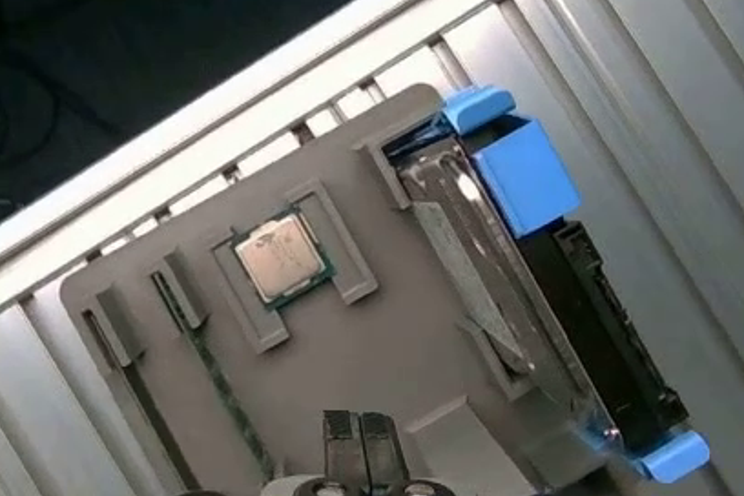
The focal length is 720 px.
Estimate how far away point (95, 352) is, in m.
0.323
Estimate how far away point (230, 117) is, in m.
0.357
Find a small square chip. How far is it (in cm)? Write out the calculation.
Location: (283, 261)
Edges: (262, 224), (300, 293)
Apparent size = √((300 - 262)² + (293 - 224)²) = 79 px
True size ≈ 3.6 cm
Distance from the camera = focal length · true size / apparent size = 720 · 3.6 / 79 = 32.8 cm
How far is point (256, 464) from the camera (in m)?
0.320
